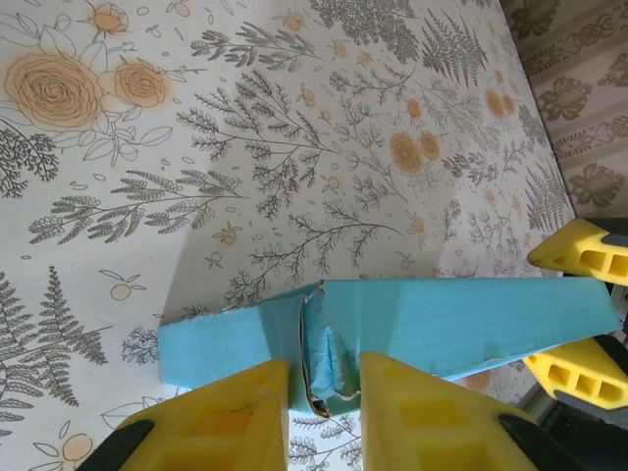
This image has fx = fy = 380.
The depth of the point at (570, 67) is 56.7 cm.
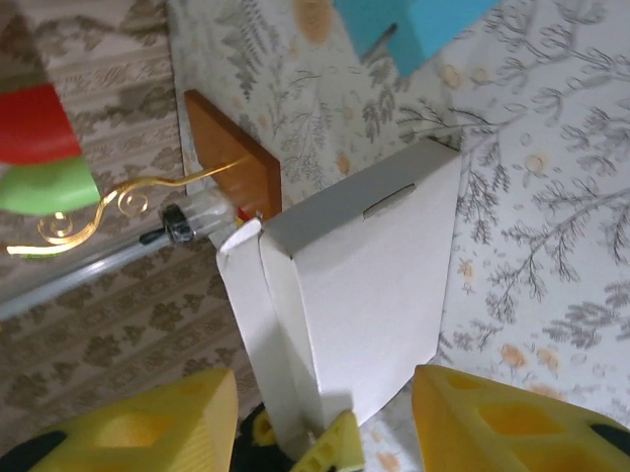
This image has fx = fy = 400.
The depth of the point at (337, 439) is 26.5 cm.
